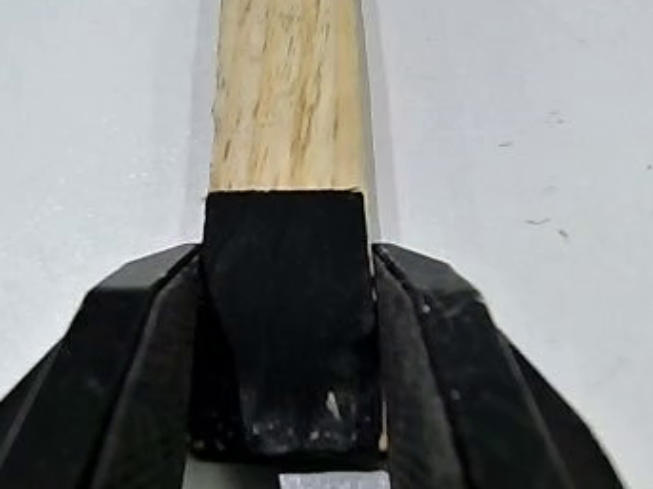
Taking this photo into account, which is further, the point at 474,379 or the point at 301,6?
the point at 301,6

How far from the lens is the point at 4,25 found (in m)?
0.120

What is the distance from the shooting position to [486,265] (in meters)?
0.097

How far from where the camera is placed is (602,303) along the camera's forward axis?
9.4cm

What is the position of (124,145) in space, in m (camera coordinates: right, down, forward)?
(-0.039, -0.019, 0.108)

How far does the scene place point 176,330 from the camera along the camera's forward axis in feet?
0.262

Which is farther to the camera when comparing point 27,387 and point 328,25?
point 328,25

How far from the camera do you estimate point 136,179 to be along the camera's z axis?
0.105m

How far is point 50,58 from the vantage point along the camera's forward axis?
116 mm

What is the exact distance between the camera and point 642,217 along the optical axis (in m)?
0.100

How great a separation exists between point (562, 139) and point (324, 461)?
0.229 ft

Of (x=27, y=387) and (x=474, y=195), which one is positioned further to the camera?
(x=474, y=195)

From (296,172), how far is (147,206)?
0.028m

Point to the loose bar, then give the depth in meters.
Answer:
(288, 71), 0.108 meters

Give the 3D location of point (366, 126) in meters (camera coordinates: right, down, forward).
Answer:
(0.007, -0.022, 0.108)

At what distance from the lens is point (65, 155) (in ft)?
0.354

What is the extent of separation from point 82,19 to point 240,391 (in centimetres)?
8.7

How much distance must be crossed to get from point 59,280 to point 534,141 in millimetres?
88
